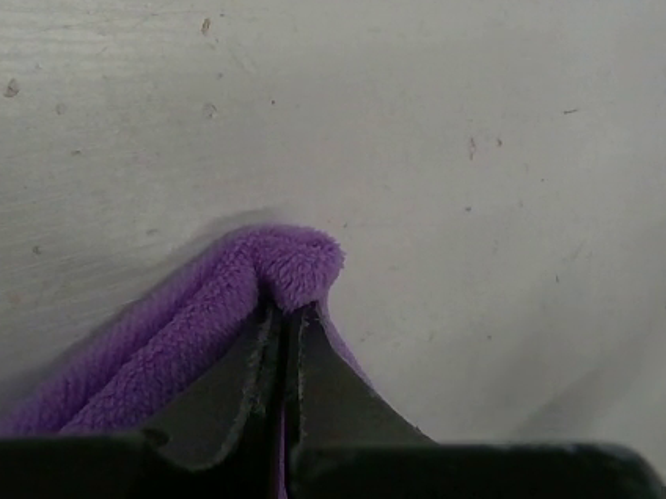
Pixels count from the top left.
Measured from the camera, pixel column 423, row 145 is 18.5 centimeters away.
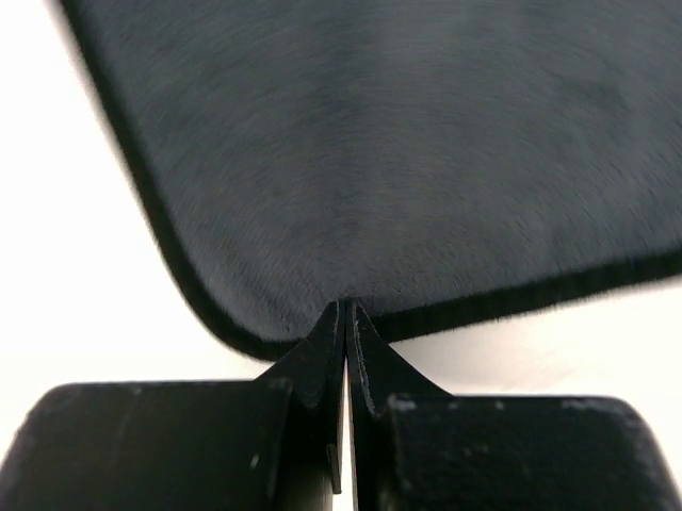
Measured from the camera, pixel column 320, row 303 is 15.2 centimeters away.
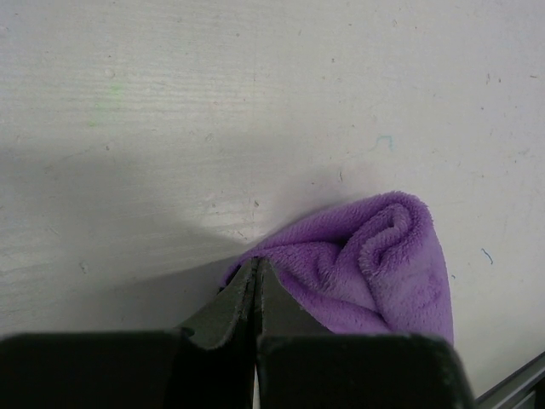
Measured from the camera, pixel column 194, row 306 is 14.4 centimeters away.
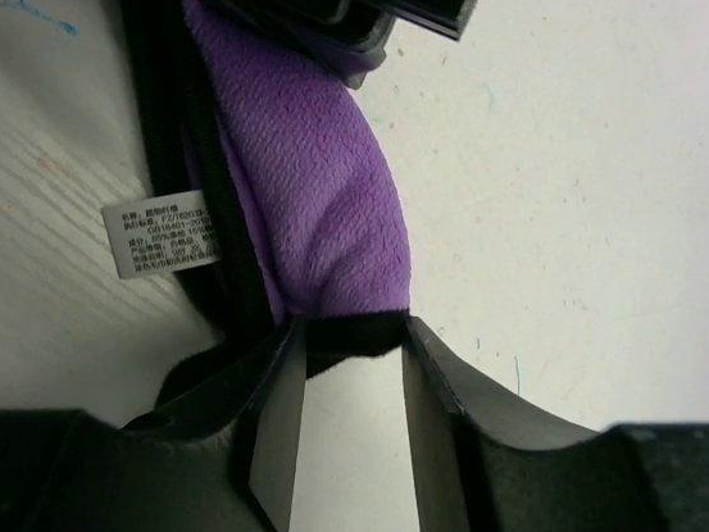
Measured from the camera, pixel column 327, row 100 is 13.8 centimeters away.
